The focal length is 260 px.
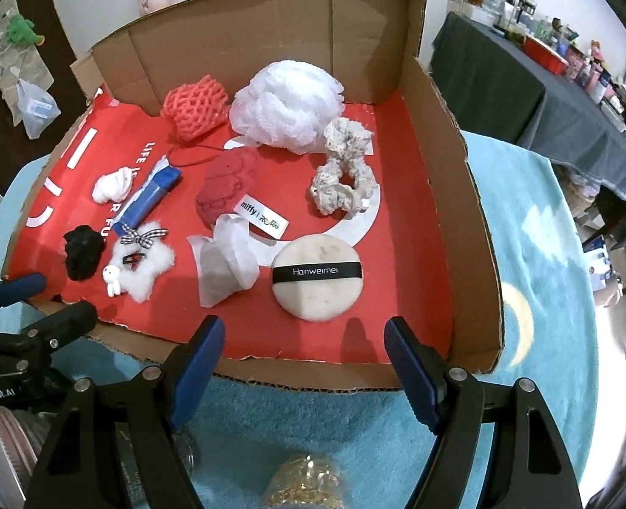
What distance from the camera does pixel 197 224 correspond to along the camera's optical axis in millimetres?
182

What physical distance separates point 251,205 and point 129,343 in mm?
111

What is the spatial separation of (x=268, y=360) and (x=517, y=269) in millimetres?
198

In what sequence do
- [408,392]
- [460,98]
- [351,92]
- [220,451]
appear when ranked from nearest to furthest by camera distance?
1. [408,392]
2. [220,451]
3. [351,92]
4. [460,98]

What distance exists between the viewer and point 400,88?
0.210 m

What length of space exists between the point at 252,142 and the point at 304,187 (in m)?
0.074

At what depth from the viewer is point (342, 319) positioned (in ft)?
0.497

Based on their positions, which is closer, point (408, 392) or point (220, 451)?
point (408, 392)

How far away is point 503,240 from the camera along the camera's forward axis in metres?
0.178

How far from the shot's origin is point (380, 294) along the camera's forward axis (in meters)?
0.158

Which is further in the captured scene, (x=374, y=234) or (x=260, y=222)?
(x=374, y=234)

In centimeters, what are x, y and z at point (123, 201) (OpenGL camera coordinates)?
(-18.1, 5.0, -19.9)

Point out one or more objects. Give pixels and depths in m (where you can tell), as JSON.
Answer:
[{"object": "light blue rug", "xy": [531, 218]}, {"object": "beige scrunchie", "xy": [344, 174], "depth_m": 0.187}, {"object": "white sachet", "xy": [227, 259], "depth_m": 0.145}, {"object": "round powder puff", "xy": [318, 278], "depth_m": 0.149}]

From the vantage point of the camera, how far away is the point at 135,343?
0.118 meters

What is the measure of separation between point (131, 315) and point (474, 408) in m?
0.194

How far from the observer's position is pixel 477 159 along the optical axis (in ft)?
0.721

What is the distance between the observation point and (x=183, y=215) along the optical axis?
0.186 m

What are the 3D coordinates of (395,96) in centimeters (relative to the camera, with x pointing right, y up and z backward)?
(8.5, 15.8, -22.1)
